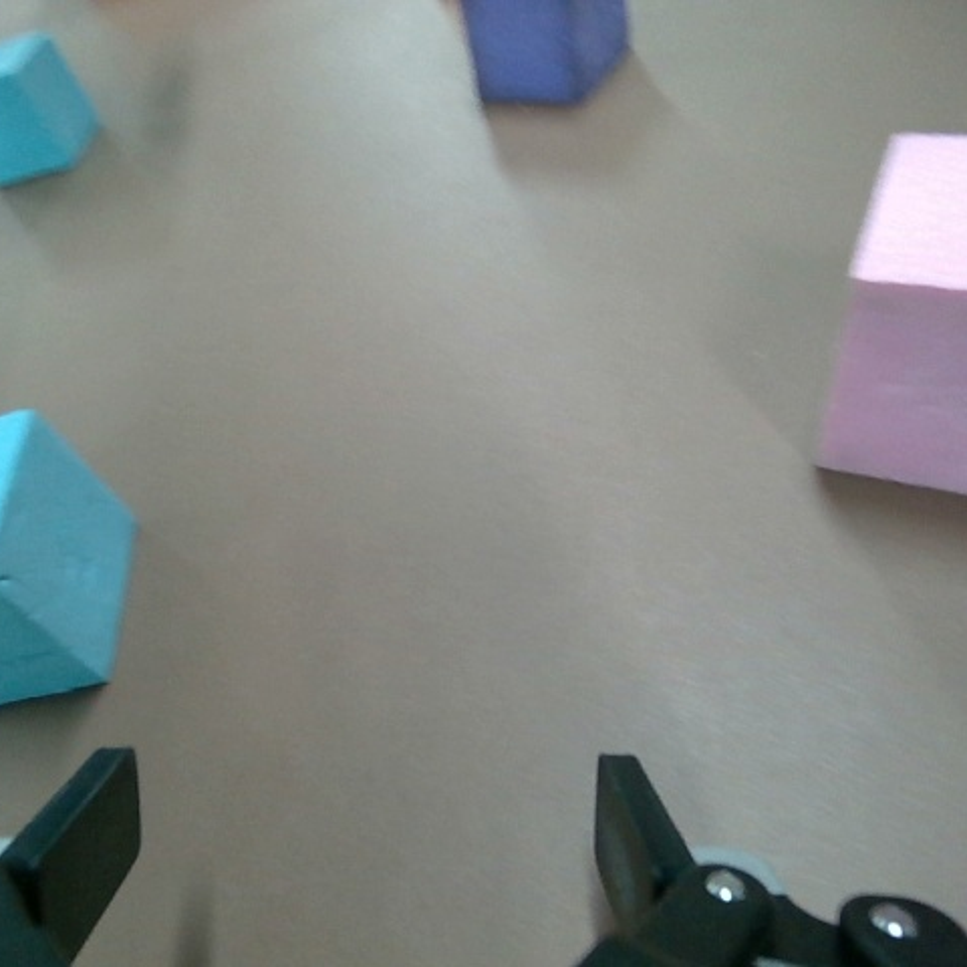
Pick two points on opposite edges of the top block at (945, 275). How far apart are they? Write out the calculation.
Physical size ~ 8.8 cm
Endpoints: (941, 488), (949, 135)
Size in pixels = sqrt((949 - 941)**2 + (488 - 135)**2) = 353 px
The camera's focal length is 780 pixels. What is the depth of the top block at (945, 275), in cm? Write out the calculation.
Depth = focal length * physical size / size in pixels = 780 * 8.8 / 353 = 19.4 cm
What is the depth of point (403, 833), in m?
0.184
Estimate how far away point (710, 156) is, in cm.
32.7
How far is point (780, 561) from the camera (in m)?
0.203
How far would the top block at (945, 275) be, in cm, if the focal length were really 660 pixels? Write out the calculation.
Depth = focal length * physical size / size in pixels = 660 * 8.8 / 353 = 16.5 cm
